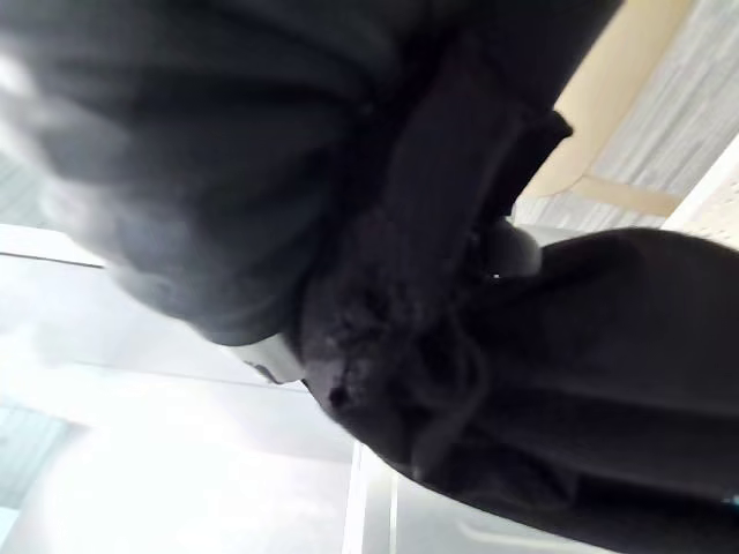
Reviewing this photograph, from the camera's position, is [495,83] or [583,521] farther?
[583,521]

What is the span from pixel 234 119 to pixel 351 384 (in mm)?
56

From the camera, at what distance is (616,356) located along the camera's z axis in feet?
0.283

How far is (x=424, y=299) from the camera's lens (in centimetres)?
7.5

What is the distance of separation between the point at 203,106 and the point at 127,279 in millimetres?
42

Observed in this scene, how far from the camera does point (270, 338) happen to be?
88mm

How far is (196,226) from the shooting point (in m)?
0.065

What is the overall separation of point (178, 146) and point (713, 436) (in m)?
0.130

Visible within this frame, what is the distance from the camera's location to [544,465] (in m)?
0.094

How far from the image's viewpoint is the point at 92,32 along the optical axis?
1.75 inches

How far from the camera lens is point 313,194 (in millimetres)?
72

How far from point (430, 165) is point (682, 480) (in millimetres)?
96

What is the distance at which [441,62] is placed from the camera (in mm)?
66

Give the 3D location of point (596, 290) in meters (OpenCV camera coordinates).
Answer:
(0.058, -0.001, 0.088)

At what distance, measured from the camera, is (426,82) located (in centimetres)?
6.7

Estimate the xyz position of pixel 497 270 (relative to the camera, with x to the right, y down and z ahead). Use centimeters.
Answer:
(3.5, -0.6, 8.8)

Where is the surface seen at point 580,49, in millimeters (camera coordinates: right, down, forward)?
(43, -46, 68)

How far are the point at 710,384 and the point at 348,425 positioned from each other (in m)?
0.087

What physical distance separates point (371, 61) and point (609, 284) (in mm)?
73
